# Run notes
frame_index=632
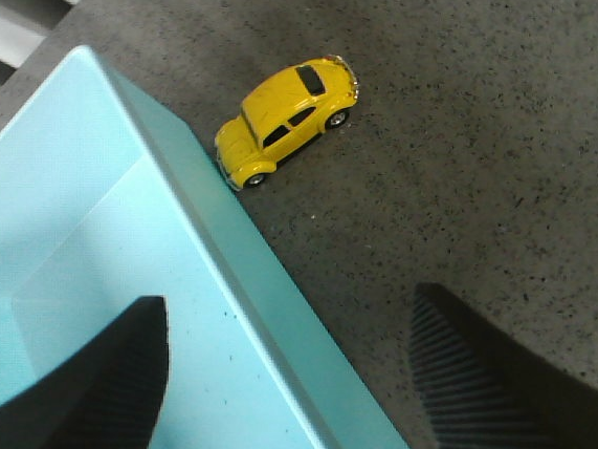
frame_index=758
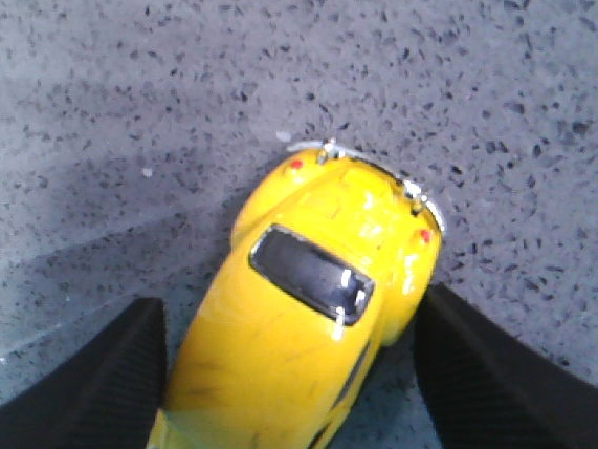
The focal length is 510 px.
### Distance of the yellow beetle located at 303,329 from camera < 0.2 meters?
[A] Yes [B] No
A

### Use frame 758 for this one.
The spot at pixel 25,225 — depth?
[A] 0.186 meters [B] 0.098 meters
A

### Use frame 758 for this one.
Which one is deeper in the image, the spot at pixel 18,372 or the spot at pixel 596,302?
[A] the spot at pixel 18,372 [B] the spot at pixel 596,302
A

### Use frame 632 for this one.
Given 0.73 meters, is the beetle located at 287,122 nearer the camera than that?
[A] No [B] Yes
B

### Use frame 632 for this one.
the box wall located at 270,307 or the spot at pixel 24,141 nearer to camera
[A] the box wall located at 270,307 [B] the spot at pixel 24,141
A

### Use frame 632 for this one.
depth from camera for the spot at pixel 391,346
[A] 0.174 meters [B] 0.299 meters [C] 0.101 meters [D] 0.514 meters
B

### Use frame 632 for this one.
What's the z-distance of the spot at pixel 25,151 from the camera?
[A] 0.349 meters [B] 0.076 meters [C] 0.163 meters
A

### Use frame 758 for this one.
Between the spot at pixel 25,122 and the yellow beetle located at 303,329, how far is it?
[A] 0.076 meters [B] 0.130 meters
B

